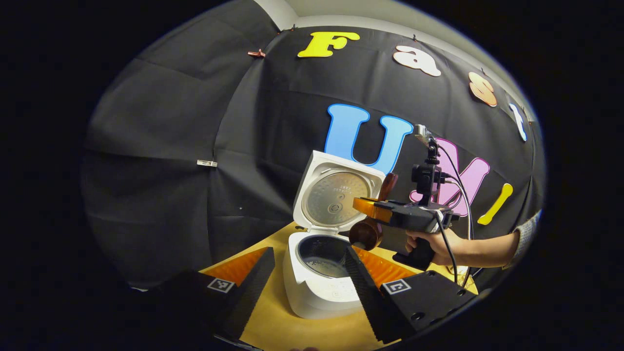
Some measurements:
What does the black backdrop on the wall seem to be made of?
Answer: It seems to be made of fabric.
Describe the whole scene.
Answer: A white appliance with its lid open sits on a light brown table, with the black and orange jaws of a gripper in the foreground. On the right, a person's hand holds another device with cables attached. Behind them, black sheeting hangs on the wall with large colourful letters on it.
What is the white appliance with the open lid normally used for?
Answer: It looks like a rice cooker, which is normally used for cooking rice.
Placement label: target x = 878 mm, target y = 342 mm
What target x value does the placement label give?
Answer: The label gives a target x of 878 mm.
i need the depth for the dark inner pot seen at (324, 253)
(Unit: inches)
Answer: 18.2
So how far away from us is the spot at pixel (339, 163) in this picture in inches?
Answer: 14.4
